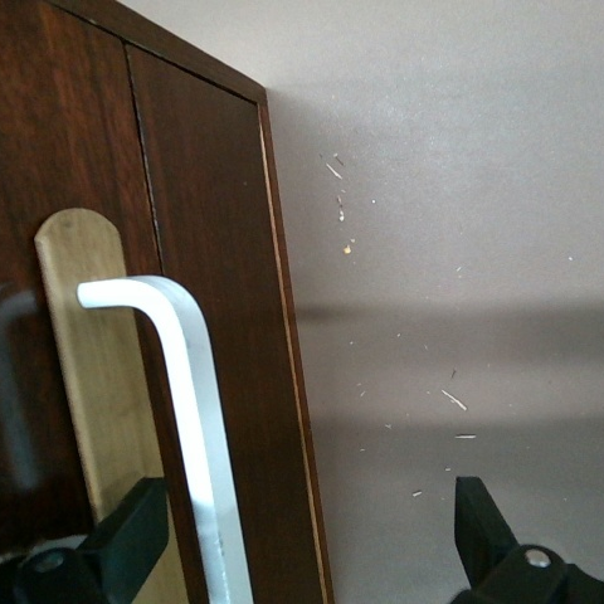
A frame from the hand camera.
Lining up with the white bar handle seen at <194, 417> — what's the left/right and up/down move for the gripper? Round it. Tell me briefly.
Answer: Jog 3 cm left and 4 cm up.
